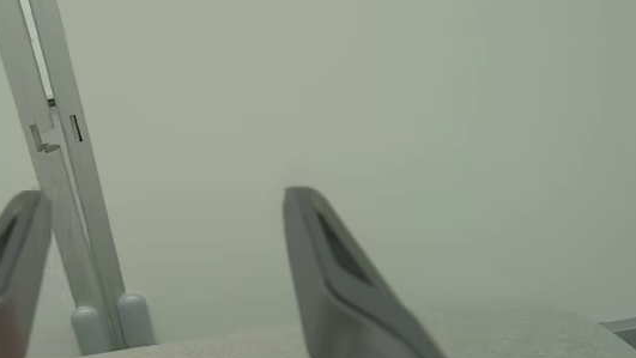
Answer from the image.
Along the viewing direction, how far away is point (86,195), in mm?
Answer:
557
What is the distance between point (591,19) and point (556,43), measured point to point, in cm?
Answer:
3.6
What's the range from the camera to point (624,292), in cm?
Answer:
78.0
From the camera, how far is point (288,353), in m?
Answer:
0.442
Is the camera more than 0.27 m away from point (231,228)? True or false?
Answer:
True.
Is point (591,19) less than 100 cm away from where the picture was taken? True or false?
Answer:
True.
